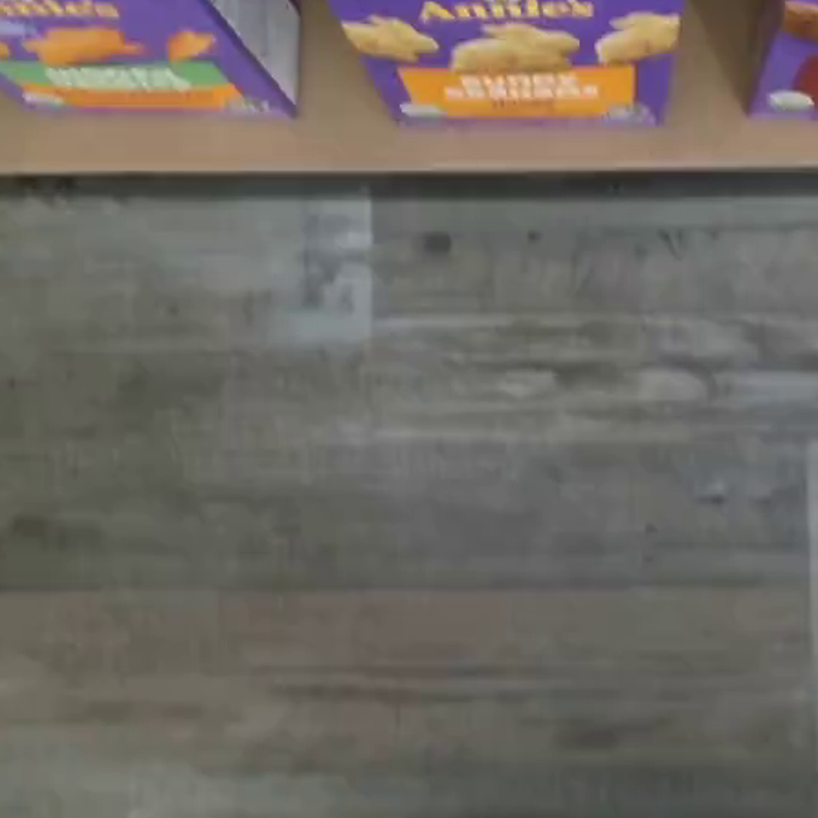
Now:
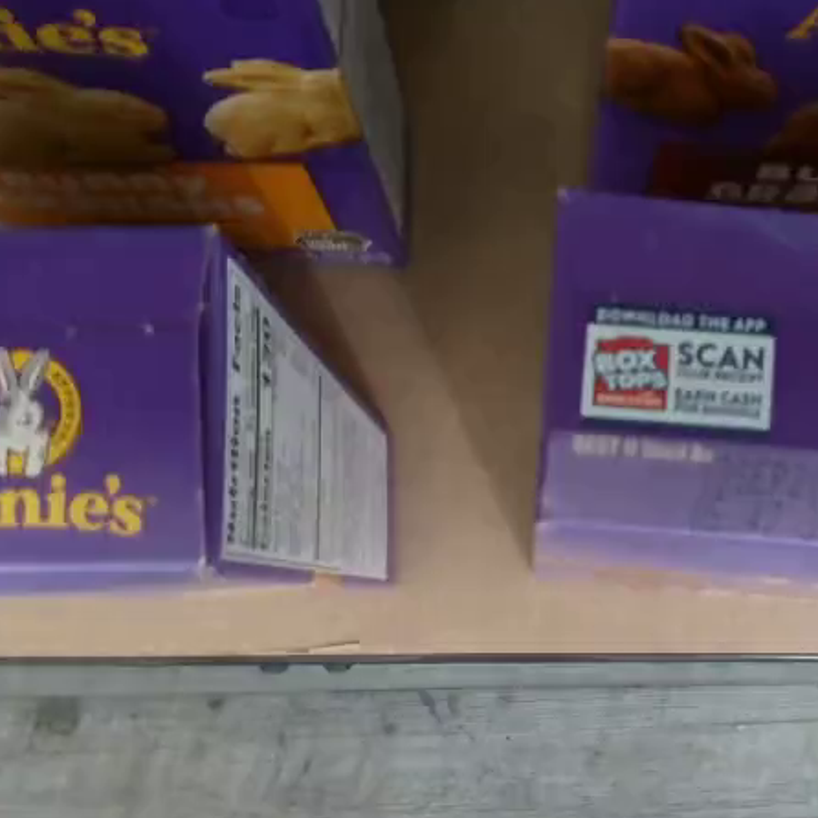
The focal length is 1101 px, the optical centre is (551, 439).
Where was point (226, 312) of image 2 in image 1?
out of view
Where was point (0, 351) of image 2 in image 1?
out of view
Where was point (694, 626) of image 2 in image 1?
out of view
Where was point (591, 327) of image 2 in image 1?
out of view
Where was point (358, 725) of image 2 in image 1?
[621, 251]
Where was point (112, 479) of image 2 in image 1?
out of view
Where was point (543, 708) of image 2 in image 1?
[738, 241]
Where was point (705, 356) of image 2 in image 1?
out of view
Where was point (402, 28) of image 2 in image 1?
out of view
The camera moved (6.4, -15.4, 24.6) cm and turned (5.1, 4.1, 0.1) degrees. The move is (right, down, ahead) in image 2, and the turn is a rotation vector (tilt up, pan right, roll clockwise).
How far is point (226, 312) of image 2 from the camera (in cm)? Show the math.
In image 1: out of view, so can't triangulate
Depth: about 14.9 cm
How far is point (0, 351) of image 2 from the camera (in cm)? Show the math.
In image 1: out of view, so can't triangulate
Depth: about 14.2 cm
